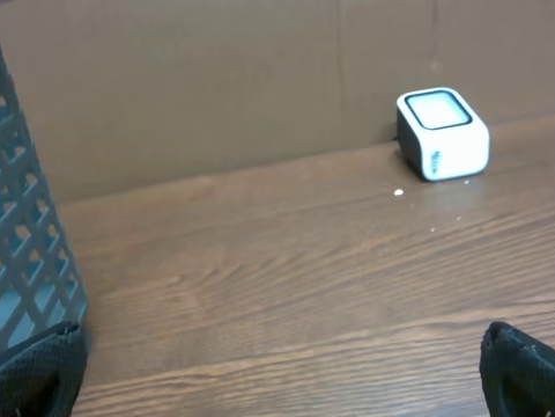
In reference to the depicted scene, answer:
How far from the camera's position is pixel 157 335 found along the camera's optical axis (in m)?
0.337

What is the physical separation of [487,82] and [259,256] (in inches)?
19.26

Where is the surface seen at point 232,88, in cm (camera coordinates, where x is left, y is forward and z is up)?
(6.9, 58.1, 18.5)

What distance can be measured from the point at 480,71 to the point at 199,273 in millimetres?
543

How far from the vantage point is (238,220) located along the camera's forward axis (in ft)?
1.606

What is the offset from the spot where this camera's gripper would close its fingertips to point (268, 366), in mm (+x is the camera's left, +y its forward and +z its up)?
(6, 198, -90)

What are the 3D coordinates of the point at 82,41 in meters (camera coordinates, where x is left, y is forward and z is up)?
(0.277, 0.530, 0.237)

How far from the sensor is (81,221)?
1.800ft

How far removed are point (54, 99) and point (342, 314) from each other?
52.6cm

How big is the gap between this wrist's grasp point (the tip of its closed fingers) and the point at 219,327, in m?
0.256

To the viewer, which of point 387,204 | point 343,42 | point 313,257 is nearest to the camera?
point 313,257

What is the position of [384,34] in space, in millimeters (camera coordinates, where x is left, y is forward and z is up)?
(-161, 563, 262)

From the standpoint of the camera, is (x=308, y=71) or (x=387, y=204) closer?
(x=387, y=204)

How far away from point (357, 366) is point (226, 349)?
0.109 metres

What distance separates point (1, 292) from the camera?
0.674ft

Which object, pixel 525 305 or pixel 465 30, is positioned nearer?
pixel 525 305

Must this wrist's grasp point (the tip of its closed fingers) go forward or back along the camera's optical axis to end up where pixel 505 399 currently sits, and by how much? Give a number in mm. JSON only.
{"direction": "back", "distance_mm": 17}

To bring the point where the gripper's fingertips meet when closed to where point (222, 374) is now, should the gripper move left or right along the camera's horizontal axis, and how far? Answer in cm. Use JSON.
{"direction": "left", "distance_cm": 4.2}

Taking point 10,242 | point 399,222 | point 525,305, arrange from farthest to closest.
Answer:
point 399,222 → point 525,305 → point 10,242

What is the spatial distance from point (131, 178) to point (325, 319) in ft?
1.469

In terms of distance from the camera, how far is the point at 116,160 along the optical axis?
0.617m

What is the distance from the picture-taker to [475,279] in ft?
1.114

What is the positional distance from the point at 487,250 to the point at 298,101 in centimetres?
35.7

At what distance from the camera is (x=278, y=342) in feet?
1.023

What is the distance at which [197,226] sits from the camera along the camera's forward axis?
1.607 ft

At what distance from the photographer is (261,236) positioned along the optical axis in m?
0.450
